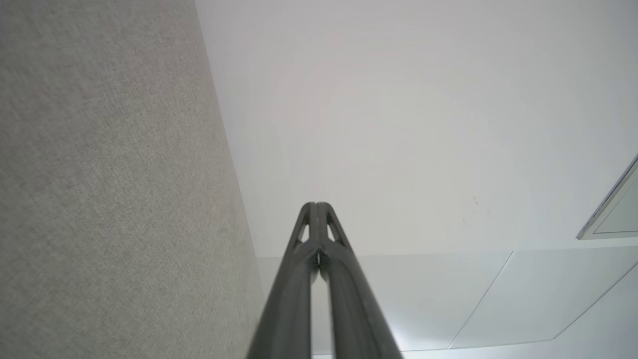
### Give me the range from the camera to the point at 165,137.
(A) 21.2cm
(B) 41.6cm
(A)

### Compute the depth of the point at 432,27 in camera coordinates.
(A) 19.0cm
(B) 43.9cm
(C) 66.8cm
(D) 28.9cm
(B)

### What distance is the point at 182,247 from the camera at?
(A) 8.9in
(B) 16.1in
(A)

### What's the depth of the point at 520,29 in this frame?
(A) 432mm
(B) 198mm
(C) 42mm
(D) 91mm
(A)

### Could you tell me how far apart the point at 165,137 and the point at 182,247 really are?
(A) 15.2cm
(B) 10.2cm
(B)

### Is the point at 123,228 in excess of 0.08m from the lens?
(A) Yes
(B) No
(A)

